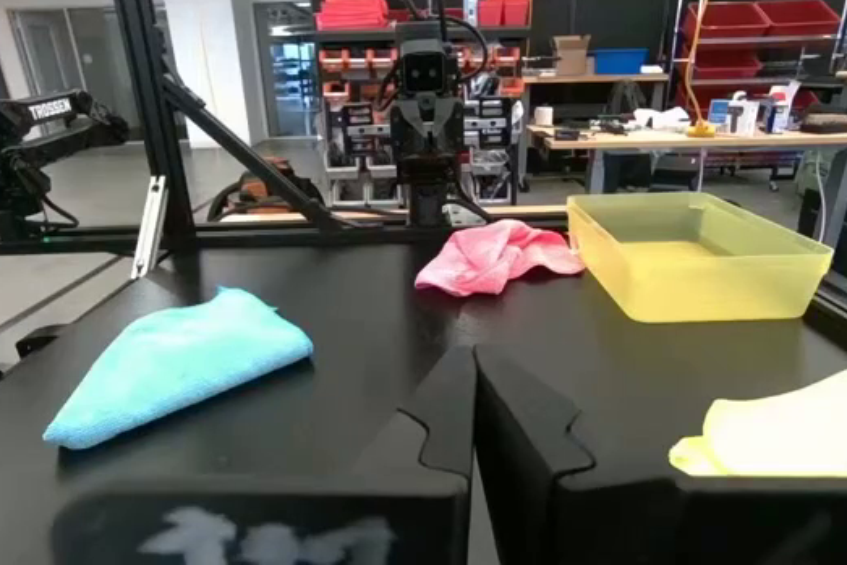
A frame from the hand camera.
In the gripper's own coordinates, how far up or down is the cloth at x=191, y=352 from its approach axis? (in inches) 5.6 in down.
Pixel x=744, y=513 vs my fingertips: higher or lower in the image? Lower.
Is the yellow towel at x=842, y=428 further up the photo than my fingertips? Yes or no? No.
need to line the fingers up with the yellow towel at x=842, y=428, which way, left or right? Right.
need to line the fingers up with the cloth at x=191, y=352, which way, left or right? Left.
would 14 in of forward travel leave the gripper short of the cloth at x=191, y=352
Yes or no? No.
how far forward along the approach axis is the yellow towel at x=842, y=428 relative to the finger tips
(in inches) 7.2 in.
